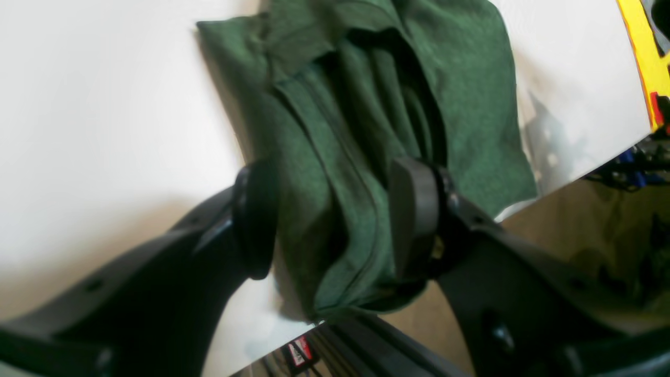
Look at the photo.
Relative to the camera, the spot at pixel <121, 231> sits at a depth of 14.4cm.
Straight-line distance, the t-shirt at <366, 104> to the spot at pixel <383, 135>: 2.0cm.
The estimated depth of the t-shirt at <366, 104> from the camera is 16.2cm.
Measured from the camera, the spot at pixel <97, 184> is 14.1cm away.
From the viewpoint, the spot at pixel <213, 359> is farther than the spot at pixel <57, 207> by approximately 2.9cm.
